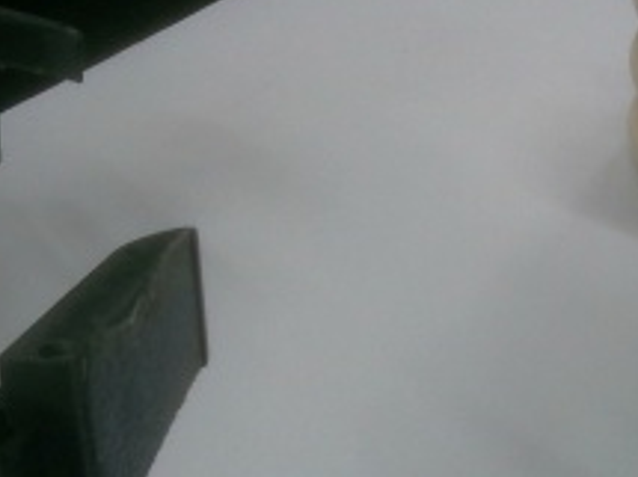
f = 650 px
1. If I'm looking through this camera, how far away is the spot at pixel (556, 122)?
Approximately 13 inches.
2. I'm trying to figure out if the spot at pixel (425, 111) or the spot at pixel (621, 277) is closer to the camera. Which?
The spot at pixel (621, 277).
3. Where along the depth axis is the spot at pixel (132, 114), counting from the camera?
Approximately 18 inches.
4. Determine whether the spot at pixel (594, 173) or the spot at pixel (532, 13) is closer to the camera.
The spot at pixel (594, 173).
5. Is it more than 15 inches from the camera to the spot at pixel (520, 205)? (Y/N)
N.
